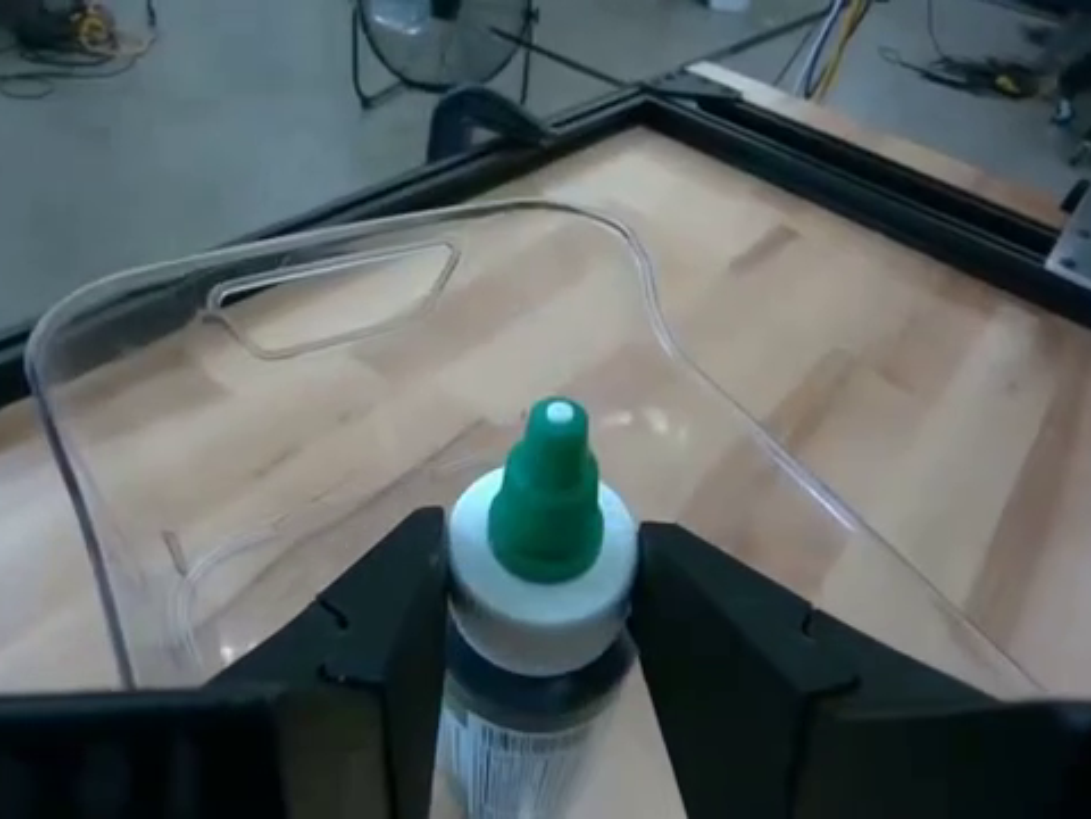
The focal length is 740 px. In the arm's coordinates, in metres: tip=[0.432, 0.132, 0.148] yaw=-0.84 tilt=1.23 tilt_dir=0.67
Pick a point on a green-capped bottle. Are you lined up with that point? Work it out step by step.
Green-capped bottle: pixel (539, 597)
Going straight down, the gripper lands at: (549, 545)
Offset right in the picture: about -0.003 m
Offset up in the picture: about -0.011 m
Picture right, in the arm's axes = (cos(yaw), sin(yaw)) = (cos(-0.84), sin(-0.84)) = (0.667, -0.745)
Picture up, in the arm's axes = (-sin(yaw), cos(yaw)) = (0.745, 0.667)
Move = offset right * picture right + offset up * picture up = -0.003 * (0.667, -0.745) + (-0.011) * (0.745, 0.667) = (-0.010, -0.005) m
Goal = tip + move = (0.432, 0.132) + (-0.010, -0.005) = (0.422, 0.127) m
Distance to move = sqrt((-0.010)^2 + (-0.005)^2) = 0.011 m
Lined up (within 0.02 m)? 0.011 < 0.02, so yes
